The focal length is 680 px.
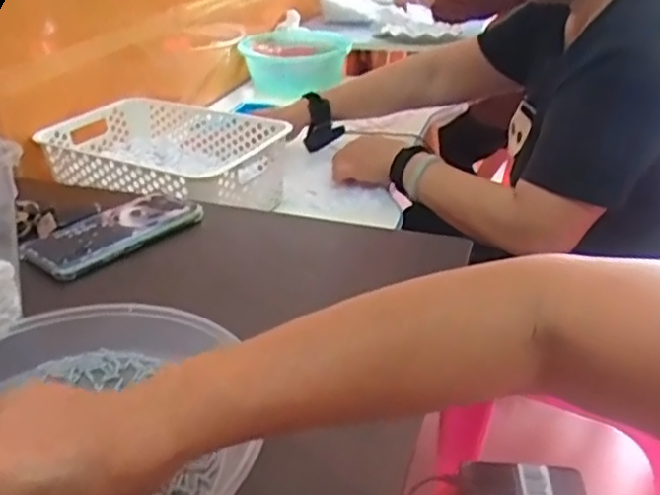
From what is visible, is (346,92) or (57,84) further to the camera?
(57,84)

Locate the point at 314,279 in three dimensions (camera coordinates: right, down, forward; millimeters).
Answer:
(-14, 28, 586)

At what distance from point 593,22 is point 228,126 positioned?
53.4cm

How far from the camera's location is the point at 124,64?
153.5cm

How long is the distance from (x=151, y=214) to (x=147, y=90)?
960 mm

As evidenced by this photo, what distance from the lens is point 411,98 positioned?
1.204 meters

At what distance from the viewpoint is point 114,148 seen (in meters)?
1.044

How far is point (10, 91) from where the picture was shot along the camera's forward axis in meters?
1.507

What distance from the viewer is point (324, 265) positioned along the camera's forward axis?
0.602 metres

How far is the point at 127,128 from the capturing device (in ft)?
3.520

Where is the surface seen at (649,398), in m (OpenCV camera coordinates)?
(0.137, 0.065, 0.290)

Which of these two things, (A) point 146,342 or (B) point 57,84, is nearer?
(A) point 146,342

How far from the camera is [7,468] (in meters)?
0.300

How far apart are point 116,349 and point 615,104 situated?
3.051 ft

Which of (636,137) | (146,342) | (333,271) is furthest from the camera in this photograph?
(636,137)

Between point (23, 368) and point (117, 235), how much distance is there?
192 millimetres

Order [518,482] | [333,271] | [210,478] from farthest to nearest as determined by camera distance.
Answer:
[518,482] > [333,271] > [210,478]

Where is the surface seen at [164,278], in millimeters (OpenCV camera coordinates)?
(-150, 28, 612)

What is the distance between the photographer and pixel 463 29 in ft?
5.567

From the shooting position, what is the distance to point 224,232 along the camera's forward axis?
67.5cm

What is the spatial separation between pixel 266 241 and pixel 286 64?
916mm

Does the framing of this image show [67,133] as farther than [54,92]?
No

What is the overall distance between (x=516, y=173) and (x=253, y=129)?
1.323 ft
